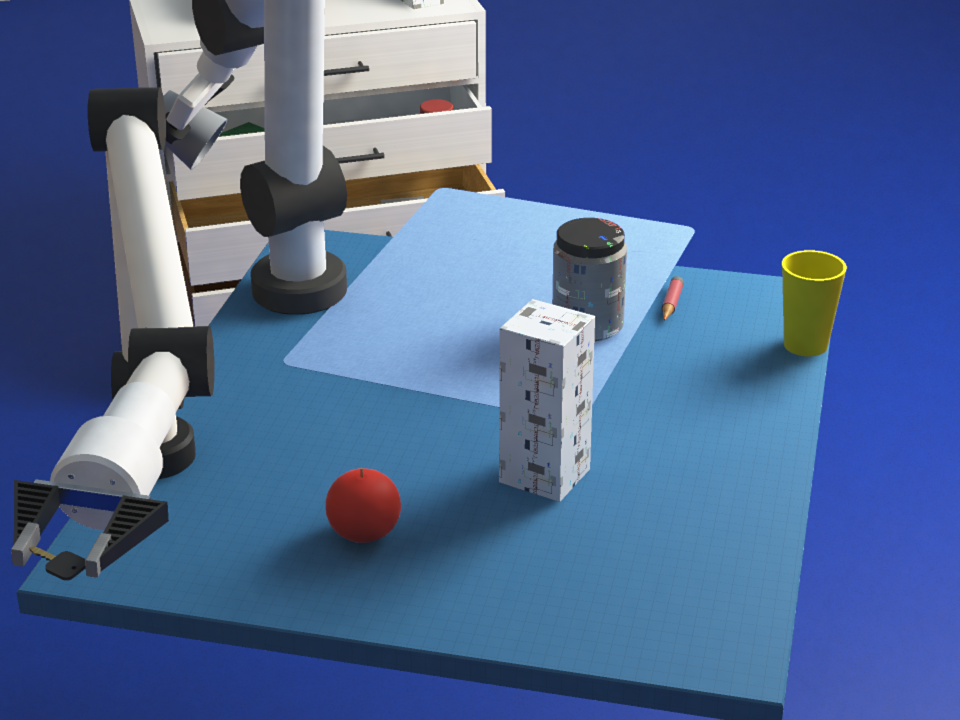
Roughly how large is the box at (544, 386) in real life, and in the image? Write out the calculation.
Real span ≈ 20.3 cm
Edges: (541, 495), (547, 303)
Span in the image = √((547 - 541)² + (495 - 303)²) = 192 px
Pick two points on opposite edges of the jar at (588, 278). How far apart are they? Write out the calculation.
Real span ≈ 8.4 cm
Edges: (553, 278), (625, 279)
Span in the image = √((625 - 553)² + (279 - 278)²) = 72 px
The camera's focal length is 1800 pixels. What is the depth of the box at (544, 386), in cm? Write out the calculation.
Depth = focal length · real span / span in the image = 1800 · 20.3 / 192 = 190.3 cm
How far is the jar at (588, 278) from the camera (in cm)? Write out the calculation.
Depth = focal length · real span / span in the image = 1800 · 8.4 / 72 = 210.0 cm
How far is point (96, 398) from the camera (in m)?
3.40
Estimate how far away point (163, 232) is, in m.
1.66
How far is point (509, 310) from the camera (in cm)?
220.5
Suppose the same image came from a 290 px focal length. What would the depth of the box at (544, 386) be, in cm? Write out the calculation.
Depth = focal length · real span / span in the image = 290 · 20.3 / 192 = 30.7 cm
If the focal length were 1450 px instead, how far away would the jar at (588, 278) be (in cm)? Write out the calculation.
Depth = focal length · real span / span in the image = 1450 · 8.4 / 72 = 169.2 cm
